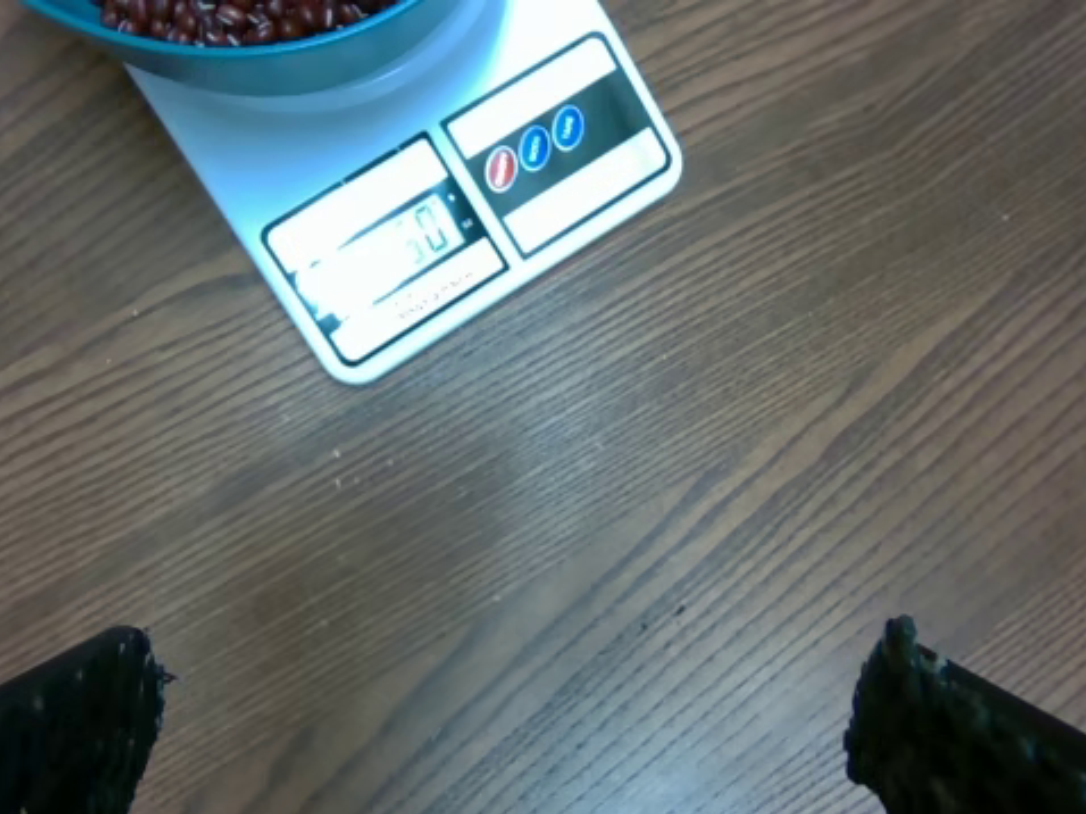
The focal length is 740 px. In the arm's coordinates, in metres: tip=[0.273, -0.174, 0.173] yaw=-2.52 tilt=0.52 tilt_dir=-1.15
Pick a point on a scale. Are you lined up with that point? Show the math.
Scale: at (410, 185)
Spot straight below the gripper: (462, 525)
Gap right in the picture ≈ -0.021 m
Gap up in the picture ≈ 0.120 m
Picture right, in the arm's axes = (cos(yaw), sin(yaw)) = (cos(-2.52), sin(-2.52)) = (-0.813, -0.582)
Picture up, in the arm's axes = (-sin(yaw), cos(yaw)) = (0.582, -0.813)
Move = gap right · picture right + gap up · picture up = -0.021 · (-0.813, -0.582) + 0.120 · (0.582, -0.813) = (0.087, -0.085) m
Goal = tip + move = (0.273, -0.174) + (0.087, -0.085) = (0.360, -0.259) m
Distance to move = √(0.087² + (-0.085)²) = 0.122 m
Lined up (within 0.02 m)? 0.122 ≥ 0.02, so no
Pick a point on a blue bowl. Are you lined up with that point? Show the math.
Blue bowl: at (303, 67)
Spot straight below the gripper: (462, 525)
Gap right in the picture ≈ -0.048 m
Gap up in the picture ≈ 0.132 m
Picture right, in the arm's axes = (cos(yaw), sin(yaw)) = (cos(-2.52), sin(-2.52)) = (-0.813, -0.582)
Picture up, in the arm's axes = (-sin(yaw), cos(yaw)) = (0.582, -0.813)
Move = gap right · picture right + gap up · picture up = -0.048 · (-0.813, -0.582) + 0.132 · (0.582, -0.813) = (0.116, -0.079) m
Goal = tip + move = (0.273, -0.174) + (0.116, -0.079) = (0.389, -0.253) m
Distance to move = √(0.116² + (-0.079)²) = 0.140 m
Lined up (within 0.02 m)? 0.140 ≥ 0.02, so no
